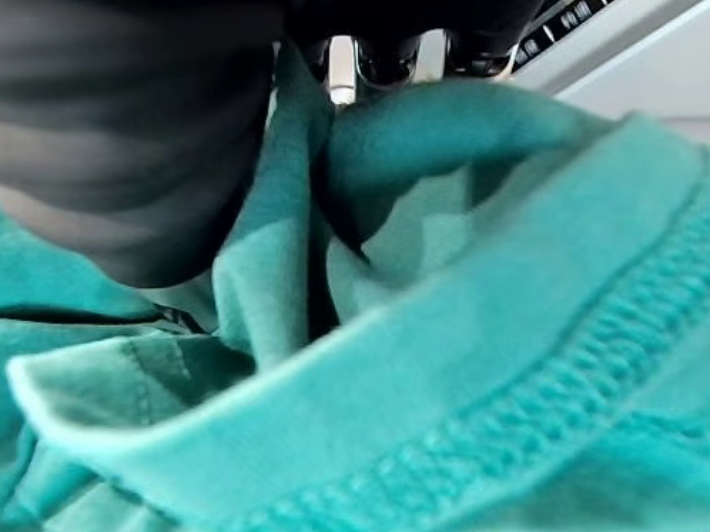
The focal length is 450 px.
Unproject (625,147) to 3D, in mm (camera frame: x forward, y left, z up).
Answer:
(73, -42, 18)

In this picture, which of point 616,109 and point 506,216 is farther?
point 616,109

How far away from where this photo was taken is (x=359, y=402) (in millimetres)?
69

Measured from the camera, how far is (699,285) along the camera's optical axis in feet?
0.230

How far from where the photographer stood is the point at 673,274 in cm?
7.1

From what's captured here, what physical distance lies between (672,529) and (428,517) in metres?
0.042

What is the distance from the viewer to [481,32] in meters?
0.096

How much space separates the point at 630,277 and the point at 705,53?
10.36 inches

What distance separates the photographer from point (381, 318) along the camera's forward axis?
69 mm

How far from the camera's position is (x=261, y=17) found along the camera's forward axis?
6.6 centimetres

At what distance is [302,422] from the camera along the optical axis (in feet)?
0.225

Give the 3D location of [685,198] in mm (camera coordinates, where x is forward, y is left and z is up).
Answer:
(74, -52, 10)

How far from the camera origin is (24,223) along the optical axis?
3.05 inches

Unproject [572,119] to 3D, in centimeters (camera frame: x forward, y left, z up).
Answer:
(8.0, -3.7, 2.5)

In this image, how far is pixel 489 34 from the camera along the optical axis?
0.099m

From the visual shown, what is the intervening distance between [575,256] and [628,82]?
258 mm

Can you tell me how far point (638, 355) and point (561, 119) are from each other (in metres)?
0.041

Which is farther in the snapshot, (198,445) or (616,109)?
(616,109)

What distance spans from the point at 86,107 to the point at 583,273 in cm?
7.5

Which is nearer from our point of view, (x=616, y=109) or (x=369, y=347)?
(x=369, y=347)

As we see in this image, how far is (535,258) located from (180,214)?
5.9 centimetres
